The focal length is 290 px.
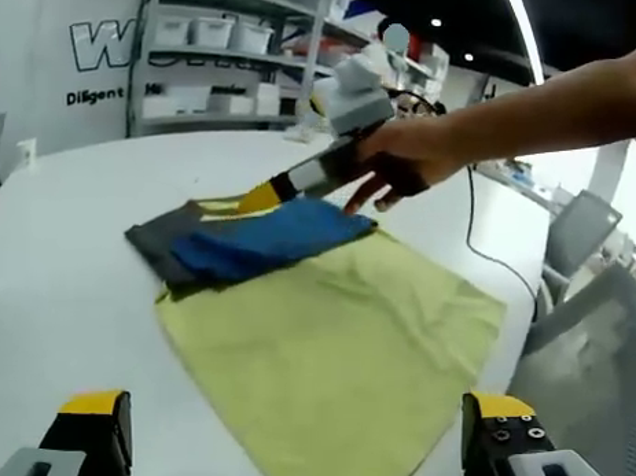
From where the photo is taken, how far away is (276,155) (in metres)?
0.830

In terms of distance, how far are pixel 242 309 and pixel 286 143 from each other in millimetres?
881

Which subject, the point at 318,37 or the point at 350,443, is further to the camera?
the point at 318,37

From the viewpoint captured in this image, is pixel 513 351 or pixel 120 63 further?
pixel 120 63

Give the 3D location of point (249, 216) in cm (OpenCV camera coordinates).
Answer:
(-10.0, -3.3, 42.0)

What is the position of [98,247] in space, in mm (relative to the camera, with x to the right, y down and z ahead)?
(-269, 5, 286)

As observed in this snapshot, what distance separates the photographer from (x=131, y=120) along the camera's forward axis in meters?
1.999

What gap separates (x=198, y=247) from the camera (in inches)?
12.41

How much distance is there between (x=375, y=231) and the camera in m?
0.466

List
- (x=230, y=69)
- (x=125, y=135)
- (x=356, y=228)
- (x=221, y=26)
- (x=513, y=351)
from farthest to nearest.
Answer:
(x=230, y=69), (x=125, y=135), (x=221, y=26), (x=356, y=228), (x=513, y=351)

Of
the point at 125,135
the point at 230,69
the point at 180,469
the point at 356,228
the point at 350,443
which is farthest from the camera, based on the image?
the point at 230,69

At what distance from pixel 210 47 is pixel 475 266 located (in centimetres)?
223.1

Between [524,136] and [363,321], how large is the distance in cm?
25.0

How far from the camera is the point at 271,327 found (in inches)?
9.59

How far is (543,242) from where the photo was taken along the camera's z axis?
0.730m

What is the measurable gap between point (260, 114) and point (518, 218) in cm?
223.3

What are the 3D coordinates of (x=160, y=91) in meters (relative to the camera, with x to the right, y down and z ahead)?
(-1.390, -1.376, 2.128)

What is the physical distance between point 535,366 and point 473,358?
12.5 cm

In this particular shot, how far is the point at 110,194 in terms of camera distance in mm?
422

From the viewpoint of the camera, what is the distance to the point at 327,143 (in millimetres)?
1223

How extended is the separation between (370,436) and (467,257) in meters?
0.392

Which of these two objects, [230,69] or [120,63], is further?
[230,69]

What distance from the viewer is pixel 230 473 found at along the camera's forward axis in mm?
125
